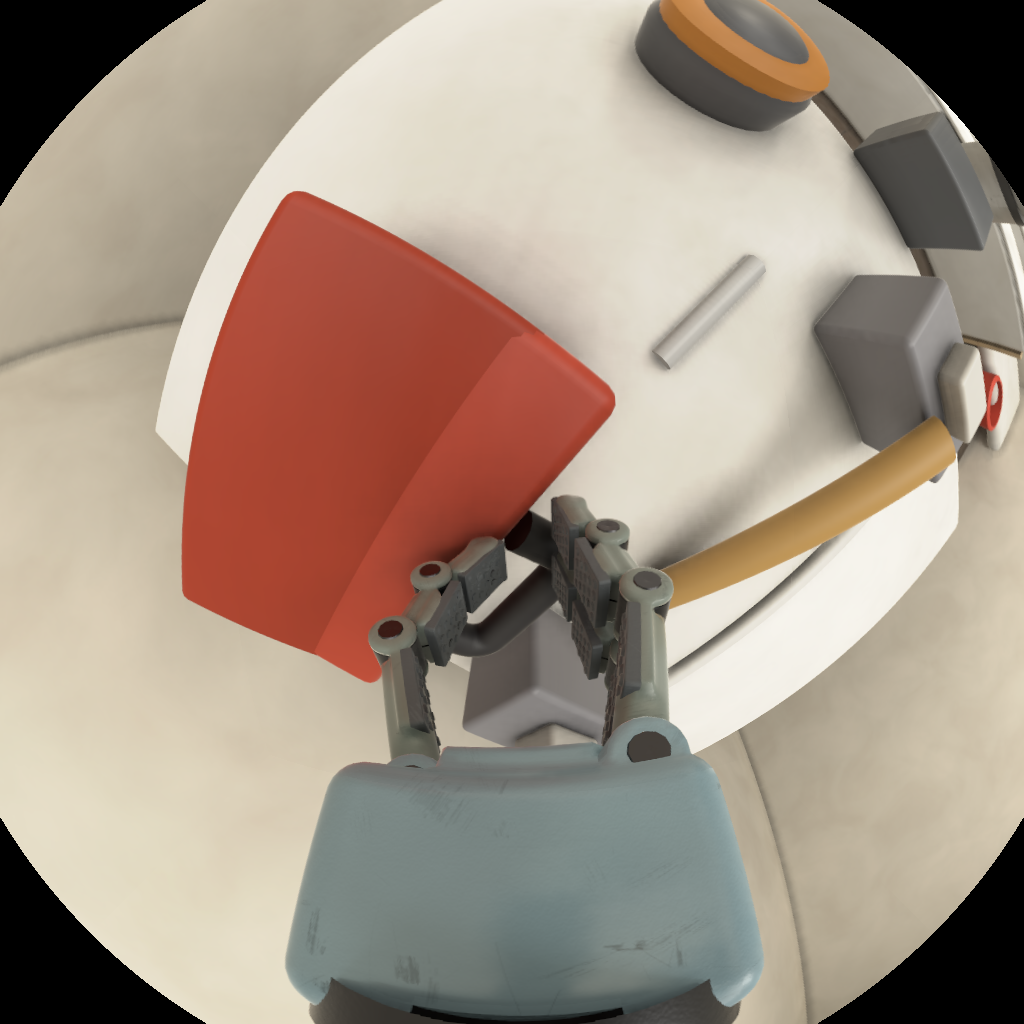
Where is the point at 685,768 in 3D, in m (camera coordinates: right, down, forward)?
(0.027, 0.040, 0.041)

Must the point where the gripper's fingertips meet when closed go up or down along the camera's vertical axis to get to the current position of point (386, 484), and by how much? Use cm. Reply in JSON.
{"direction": "up", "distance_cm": 2.8}

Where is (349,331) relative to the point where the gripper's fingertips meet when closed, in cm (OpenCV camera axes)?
(-5.5, -7.5, -4.8)

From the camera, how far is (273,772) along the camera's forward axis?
0.313 metres

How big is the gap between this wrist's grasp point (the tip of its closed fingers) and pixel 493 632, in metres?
0.063

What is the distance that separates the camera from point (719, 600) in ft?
0.903

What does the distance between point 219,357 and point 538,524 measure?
14.2 centimetres

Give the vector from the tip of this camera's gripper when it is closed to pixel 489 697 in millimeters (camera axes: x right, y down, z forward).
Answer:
(-19, 109, 79)

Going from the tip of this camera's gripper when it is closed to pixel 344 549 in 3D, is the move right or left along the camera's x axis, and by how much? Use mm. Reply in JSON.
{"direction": "left", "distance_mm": 77}

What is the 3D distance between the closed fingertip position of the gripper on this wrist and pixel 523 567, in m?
0.120

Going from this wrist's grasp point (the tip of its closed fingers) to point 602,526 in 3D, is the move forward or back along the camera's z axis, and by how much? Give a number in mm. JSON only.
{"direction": "back", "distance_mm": 30}

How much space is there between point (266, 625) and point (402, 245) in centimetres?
20.2

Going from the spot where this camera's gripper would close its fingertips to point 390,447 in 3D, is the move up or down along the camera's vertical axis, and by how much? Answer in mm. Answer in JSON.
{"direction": "up", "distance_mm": 41}

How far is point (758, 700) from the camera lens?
1.239ft

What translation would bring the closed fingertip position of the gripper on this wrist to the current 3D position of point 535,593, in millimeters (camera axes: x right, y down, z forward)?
(8, 22, 27)

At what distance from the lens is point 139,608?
301mm

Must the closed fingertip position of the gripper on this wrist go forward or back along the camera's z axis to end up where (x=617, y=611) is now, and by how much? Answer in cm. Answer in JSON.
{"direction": "back", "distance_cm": 5.1}

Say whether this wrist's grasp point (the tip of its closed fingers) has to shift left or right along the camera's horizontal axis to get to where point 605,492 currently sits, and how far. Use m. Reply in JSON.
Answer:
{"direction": "right", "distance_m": 0.059}

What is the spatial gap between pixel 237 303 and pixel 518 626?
0.619 feet

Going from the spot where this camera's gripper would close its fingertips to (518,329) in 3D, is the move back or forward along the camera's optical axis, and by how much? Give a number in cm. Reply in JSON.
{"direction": "back", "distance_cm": 3.8}
